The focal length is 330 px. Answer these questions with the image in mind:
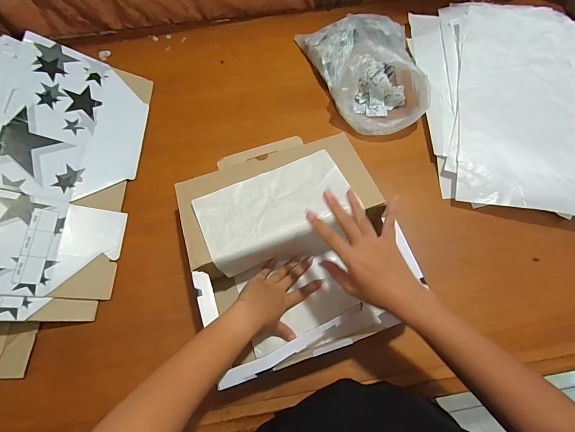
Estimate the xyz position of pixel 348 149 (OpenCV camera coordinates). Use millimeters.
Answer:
(95, -103, 501)

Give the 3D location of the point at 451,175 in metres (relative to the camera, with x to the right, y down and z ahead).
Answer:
(0.281, -0.070, 0.553)

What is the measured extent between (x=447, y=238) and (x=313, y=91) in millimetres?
363

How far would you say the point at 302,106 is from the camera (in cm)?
62.4

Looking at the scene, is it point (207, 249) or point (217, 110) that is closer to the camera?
point (207, 249)

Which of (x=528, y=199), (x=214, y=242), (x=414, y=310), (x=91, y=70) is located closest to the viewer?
(x=414, y=310)

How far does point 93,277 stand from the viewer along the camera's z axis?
1.682 feet

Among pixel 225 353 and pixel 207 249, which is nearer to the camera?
pixel 225 353

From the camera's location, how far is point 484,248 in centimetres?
52.9

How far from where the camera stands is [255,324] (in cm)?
38.7

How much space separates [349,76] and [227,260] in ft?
1.224

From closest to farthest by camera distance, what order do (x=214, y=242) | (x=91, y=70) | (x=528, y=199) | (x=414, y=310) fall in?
(x=414, y=310) < (x=214, y=242) < (x=528, y=199) < (x=91, y=70)

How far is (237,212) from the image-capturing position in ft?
1.499

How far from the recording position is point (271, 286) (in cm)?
46.2

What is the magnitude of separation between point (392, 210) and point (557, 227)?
0.350m

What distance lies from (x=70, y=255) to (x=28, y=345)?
0.447ft

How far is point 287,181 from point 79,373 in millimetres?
407

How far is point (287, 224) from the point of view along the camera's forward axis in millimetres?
442

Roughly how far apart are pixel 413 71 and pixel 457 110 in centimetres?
11.6

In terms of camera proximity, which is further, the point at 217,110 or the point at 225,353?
the point at 217,110

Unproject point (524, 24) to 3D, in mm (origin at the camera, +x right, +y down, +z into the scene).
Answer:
(467, -377, 624)

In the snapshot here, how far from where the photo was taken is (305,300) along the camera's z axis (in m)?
0.501

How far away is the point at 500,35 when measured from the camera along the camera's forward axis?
2.002 ft
